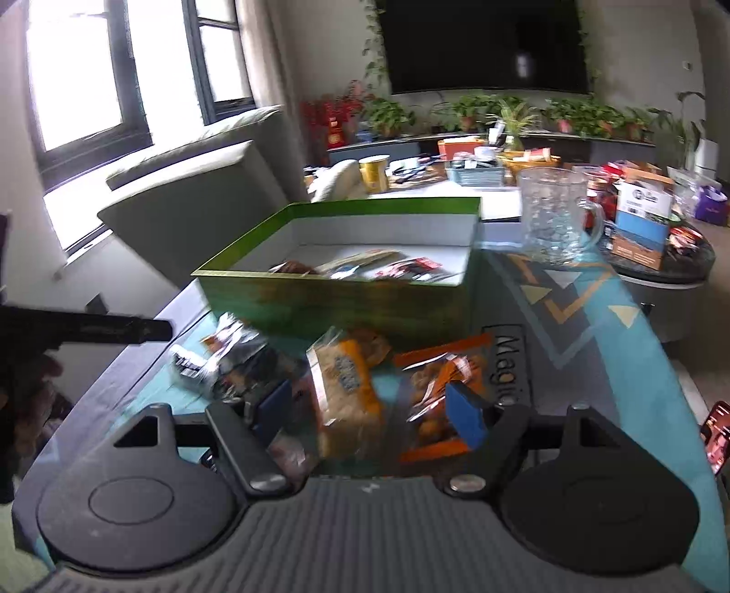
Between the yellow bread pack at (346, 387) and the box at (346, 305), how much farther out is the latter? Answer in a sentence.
From the camera, the box at (346, 305) is more distant than the yellow bread pack at (346, 387) by 7.4 cm.
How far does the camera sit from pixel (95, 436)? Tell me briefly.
In camera coordinates, pixel (95, 436) has a depth of 22.8 cm.
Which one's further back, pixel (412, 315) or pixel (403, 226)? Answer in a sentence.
Between pixel (412, 315) and pixel (403, 226), the more distant from the lens is pixel (403, 226).
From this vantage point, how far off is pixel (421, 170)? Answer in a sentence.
In this image, the depth of pixel (421, 170) is roughly 109.9 cm.
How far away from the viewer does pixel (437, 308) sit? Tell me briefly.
The image puts pixel (437, 308) at a depth of 23.7 cm.
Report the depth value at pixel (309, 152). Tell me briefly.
The distance from the camera to pixel (309, 152) is 247.9 cm.
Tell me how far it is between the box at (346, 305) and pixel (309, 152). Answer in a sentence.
The segment joining the box at (346, 305) and pixel (309, 152) has a length of 255.9 cm.
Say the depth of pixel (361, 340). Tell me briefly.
Along the camera's viewing axis, pixel (361, 340) is 26.9 cm out.
